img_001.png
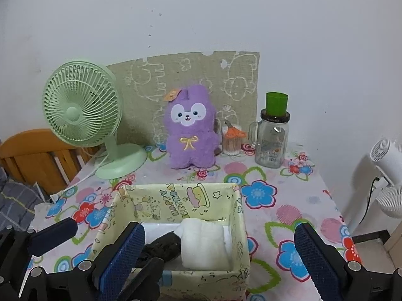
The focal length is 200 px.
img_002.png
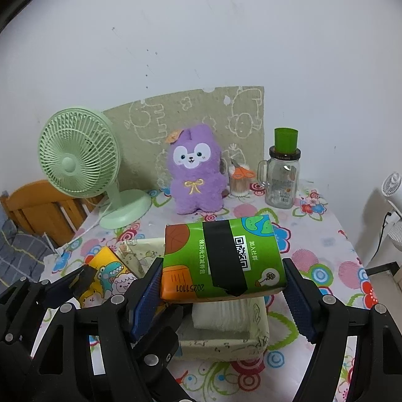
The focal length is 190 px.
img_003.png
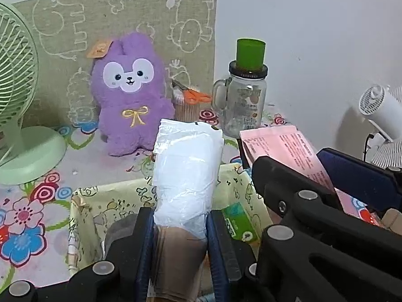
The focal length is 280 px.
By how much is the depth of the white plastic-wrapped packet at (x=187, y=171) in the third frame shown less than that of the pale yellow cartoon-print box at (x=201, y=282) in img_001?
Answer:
59 mm
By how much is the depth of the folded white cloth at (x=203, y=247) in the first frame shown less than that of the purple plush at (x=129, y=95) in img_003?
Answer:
197 mm
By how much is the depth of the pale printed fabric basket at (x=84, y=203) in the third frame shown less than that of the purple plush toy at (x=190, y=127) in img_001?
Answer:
186 mm
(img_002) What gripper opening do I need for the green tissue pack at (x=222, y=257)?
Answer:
69 mm
